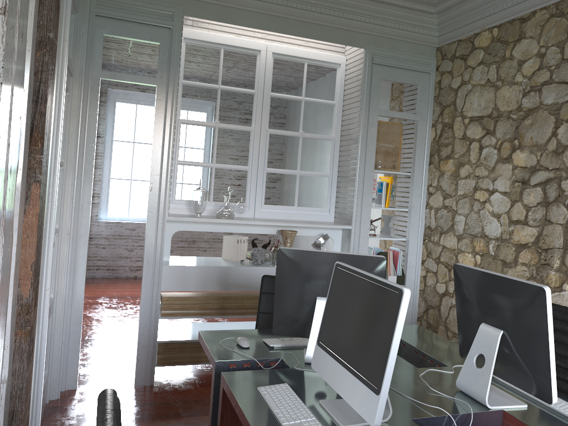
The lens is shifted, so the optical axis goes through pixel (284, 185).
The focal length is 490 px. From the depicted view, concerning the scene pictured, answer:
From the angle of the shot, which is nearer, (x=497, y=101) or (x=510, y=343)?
(x=510, y=343)

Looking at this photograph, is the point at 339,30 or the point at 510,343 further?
the point at 339,30

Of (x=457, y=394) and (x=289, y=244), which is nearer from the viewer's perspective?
(x=457, y=394)

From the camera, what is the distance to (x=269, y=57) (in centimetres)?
410

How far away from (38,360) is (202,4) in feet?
8.47

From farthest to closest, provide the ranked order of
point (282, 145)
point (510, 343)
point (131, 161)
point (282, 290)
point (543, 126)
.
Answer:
point (131, 161) > point (282, 145) > point (543, 126) > point (282, 290) > point (510, 343)

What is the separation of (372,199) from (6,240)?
313 cm

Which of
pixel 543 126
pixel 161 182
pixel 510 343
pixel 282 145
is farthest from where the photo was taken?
pixel 282 145

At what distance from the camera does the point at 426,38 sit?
4128 mm

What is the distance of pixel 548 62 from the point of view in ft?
10.3

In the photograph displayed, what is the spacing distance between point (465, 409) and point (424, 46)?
10.5ft

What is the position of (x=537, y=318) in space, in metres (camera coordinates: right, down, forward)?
(0.88, 0.46, 1.71)

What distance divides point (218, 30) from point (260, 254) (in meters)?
1.86

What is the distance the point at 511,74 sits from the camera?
3.42m

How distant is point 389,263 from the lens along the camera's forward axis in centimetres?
421

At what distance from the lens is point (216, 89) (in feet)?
13.1

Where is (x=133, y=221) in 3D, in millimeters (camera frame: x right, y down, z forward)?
(-2201, 527, 7179)

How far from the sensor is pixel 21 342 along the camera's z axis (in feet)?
5.88

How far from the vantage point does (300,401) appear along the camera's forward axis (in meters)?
1.71

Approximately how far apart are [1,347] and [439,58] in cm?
381

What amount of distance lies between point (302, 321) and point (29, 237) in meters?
1.18

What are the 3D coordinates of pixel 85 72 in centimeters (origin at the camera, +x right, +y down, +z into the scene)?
(-134, -76, 331)

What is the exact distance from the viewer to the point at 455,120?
155 inches
